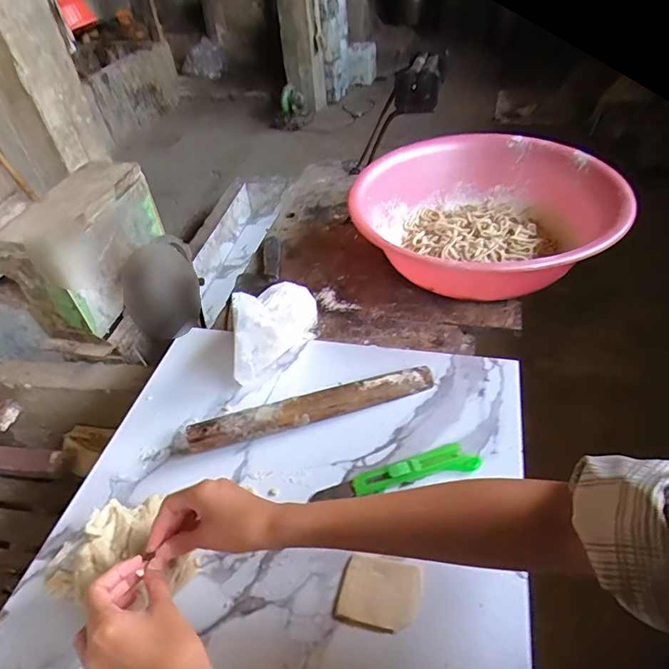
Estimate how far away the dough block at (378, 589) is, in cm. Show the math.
Endpoints: (339, 582), (421, 604)
Physical size ≈ 7.9 cm
Size in the image = √((421 - 339)² + (604 - 582)²) = 85 px
Focal length ≈ 470 px
Distance = focal length · physical size / size in the image = 470 · 7.9 / 85 = 43.7 cm
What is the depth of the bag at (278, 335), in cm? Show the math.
Endpoints: (244, 293), (244, 386)
Physical size ≈ 12.8 cm
Size in the image = 386 - 293 = 93 px
Distance = focal length · physical size / size in the image = 470 · 12.8 / 93 = 64.7 cm
